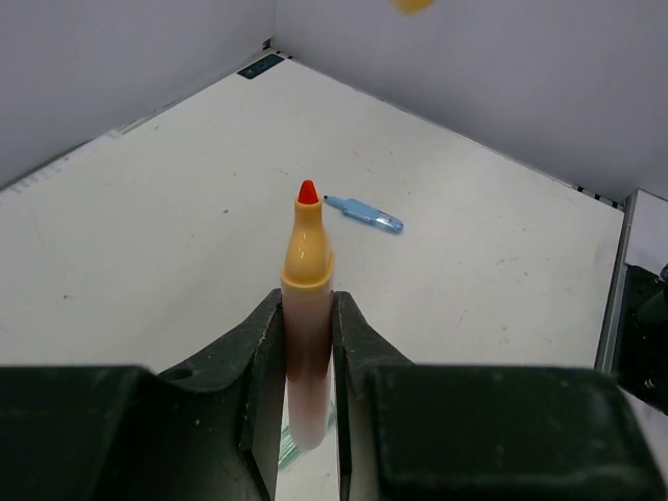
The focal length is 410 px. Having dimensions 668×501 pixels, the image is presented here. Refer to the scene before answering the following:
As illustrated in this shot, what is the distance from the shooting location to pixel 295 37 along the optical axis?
0.827 metres

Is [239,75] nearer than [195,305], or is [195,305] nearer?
[195,305]

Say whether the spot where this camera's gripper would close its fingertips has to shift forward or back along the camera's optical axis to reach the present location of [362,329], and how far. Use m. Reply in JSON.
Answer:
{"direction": "back", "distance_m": 0.046}

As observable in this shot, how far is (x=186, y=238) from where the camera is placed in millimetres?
505

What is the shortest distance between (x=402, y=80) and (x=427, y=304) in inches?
18.61

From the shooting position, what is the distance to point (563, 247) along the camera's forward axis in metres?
0.582

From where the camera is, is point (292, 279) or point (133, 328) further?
point (133, 328)

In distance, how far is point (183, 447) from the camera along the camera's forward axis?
47 millimetres

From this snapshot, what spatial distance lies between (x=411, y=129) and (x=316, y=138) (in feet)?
0.569

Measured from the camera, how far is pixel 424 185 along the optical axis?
2.046 feet

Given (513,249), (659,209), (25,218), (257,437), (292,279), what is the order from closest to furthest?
(257,437) → (292,279) → (25,218) → (513,249) → (659,209)

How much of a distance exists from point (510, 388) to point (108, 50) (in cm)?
68.4

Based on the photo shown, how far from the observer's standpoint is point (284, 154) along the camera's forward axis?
62.5 cm

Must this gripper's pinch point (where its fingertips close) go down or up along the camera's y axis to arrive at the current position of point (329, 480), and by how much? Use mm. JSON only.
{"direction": "down", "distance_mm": 186}

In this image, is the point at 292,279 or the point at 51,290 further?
the point at 51,290

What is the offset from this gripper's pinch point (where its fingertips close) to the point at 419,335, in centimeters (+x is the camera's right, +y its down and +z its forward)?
(11.1, 7.6, 31.7)

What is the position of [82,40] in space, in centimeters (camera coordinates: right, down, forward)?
(-31.6, -27.8, 52.6)

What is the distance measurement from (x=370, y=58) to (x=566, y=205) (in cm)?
43.7

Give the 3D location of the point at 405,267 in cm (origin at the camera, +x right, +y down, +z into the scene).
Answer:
(10.1, 1.7, 52.3)

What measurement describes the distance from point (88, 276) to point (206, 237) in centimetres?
13.7

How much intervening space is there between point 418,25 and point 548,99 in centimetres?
24.9

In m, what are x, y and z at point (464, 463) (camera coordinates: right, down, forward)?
(0.010, 0.015, 0.030)

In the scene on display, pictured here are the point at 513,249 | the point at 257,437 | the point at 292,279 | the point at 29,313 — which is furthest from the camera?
the point at 513,249

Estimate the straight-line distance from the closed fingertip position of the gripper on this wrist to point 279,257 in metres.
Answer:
0.361

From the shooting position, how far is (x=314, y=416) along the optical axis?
0.149m

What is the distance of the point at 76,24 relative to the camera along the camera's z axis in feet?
1.673

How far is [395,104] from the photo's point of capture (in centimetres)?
80.0
